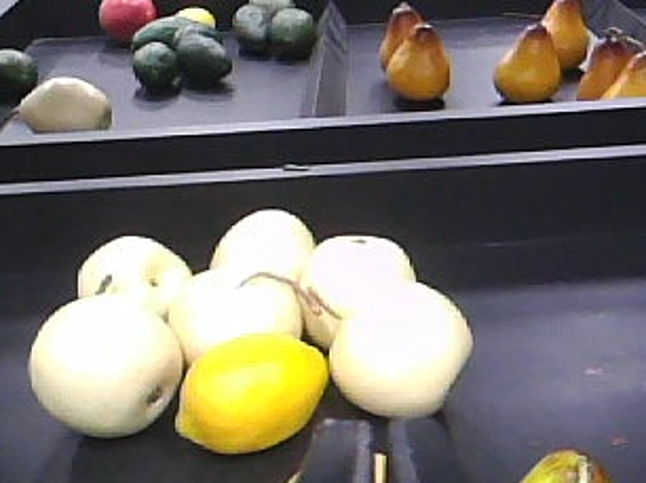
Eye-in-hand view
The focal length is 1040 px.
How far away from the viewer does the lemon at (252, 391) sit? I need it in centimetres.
58.2 cm
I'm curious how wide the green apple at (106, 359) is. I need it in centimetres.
8.5 cm
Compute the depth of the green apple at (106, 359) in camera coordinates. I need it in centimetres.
59.4 cm
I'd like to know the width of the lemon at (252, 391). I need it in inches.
3.2 in
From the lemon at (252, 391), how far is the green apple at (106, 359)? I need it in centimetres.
8.6 cm
